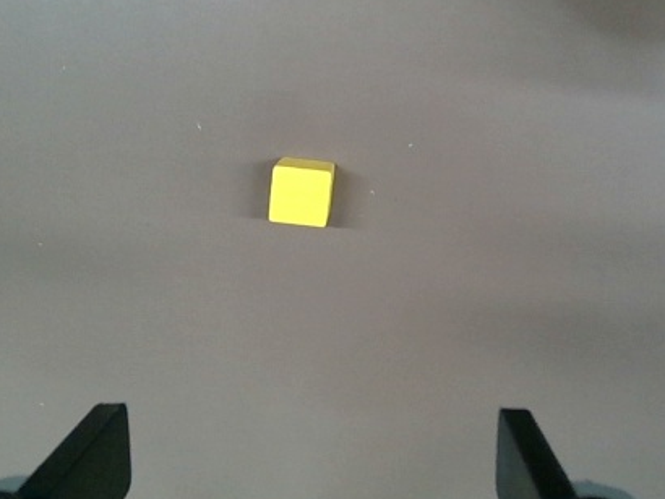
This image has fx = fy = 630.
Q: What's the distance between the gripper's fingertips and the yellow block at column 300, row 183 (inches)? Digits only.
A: 14.7
